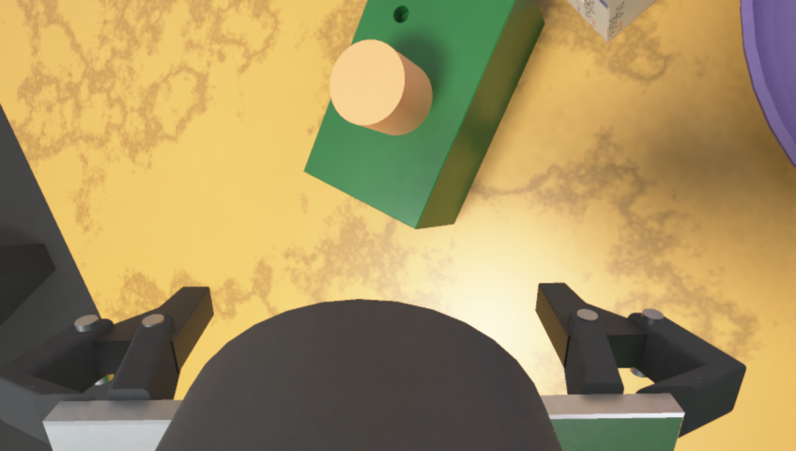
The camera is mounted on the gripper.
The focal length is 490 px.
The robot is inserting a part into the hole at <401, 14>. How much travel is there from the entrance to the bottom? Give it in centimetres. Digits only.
0.8
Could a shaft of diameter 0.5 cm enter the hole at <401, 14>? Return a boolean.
true
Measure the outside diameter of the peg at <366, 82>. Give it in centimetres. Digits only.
3.3
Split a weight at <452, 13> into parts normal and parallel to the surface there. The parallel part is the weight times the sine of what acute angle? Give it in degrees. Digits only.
0
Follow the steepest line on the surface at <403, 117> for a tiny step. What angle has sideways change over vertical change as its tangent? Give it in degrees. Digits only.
0
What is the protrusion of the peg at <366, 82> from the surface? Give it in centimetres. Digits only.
3.2
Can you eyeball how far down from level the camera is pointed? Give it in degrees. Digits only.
67
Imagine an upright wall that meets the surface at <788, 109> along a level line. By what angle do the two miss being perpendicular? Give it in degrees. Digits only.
42
